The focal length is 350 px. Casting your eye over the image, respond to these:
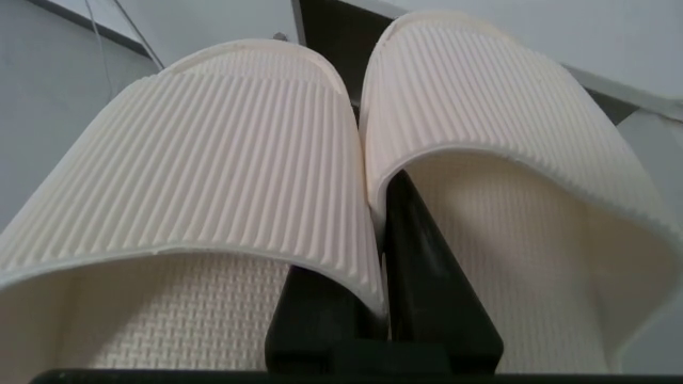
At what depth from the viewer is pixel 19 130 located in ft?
4.475

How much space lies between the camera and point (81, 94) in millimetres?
1391

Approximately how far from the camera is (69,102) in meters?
1.384

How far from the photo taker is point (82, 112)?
136.0 centimetres

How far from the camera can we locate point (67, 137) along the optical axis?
1.328 meters

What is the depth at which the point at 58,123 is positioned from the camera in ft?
4.455

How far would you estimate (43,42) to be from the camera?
4.913 feet
